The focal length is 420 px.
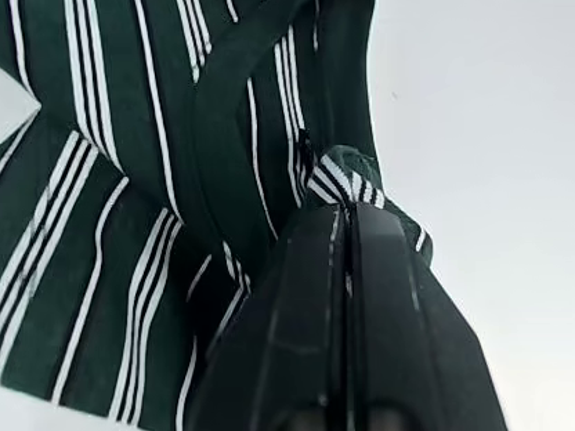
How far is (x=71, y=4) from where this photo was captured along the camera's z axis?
0.550 ft

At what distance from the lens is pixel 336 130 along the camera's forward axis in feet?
0.59

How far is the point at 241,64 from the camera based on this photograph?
0.577 ft

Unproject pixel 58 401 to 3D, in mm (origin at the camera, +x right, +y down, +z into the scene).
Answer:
(-67, 55, 134)

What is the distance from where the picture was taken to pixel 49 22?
164mm

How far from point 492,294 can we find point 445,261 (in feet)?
0.09

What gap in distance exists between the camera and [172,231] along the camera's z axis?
0.502 ft

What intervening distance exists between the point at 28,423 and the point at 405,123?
182 mm

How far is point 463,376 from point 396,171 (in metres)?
0.14

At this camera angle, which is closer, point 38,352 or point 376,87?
point 38,352

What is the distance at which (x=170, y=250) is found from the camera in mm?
151

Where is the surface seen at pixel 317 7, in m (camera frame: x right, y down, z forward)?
(0.014, -0.098, 0.195)

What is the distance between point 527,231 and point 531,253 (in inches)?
0.44

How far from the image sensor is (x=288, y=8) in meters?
0.19

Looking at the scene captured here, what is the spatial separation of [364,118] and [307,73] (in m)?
0.03

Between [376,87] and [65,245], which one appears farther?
[376,87]

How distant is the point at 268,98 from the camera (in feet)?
0.57

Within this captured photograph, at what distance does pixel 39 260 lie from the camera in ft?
0.47

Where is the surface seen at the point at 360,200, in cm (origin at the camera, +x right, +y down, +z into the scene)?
(1.7, -0.3, 9.4)

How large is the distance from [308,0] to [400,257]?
0.544 ft

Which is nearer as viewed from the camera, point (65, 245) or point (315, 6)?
point (65, 245)
